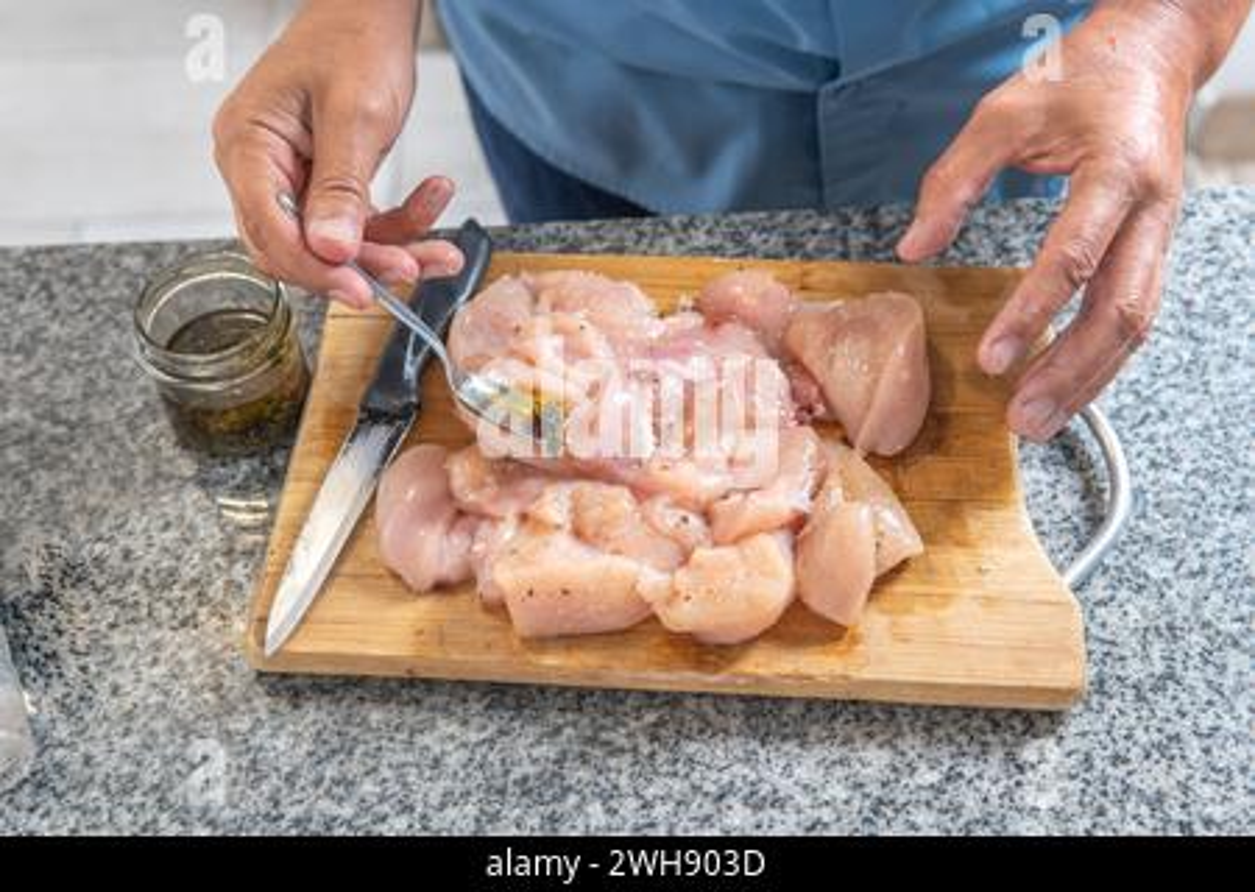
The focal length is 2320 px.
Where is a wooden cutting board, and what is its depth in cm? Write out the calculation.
Location: (907, 623)
Edge pixels: (271, 539), (1033, 539)
Apparent size = 1033 - 271 = 762 px
Physical size ≈ 30.6 cm
Distance from the camera = focal length · physical size / apparent size = 2320 · 30.6 / 762 = 93.2 cm
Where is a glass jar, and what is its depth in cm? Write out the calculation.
Location: (221, 352)
Edge pixels: (185, 260), (260, 450)
Apparent size = √((260 - 185)² + (450 - 260)²) = 204 px
Physical size ≈ 8.8 cm
Distance from the camera = focal length · physical size / apparent size = 2320 · 8.8 / 204 = 100.1 cm
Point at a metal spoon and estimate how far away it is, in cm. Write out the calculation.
Location: (461, 380)
Edge pixels: (280, 204), (556, 450)
Apparent size = √((556 - 280)² + (450 - 204)²) = 370 px
Physical size ≈ 15.5 cm
Distance from the camera = focal length · physical size / apparent size = 2320 · 15.5 / 370 = 97.2 cm
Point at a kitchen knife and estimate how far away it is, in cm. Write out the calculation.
Location: (372, 439)
Edge pixels: (266, 650), (478, 227)
Apparent size = √((478 - 266)² + (650 - 227)²) = 473 px
Physical size ≈ 20.0 cm
Distance from the camera = focal length · physical size / apparent size = 2320 · 20.0 / 473 = 98.1 cm
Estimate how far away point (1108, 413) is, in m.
1.020
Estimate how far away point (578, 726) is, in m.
0.934
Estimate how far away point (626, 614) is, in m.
0.924
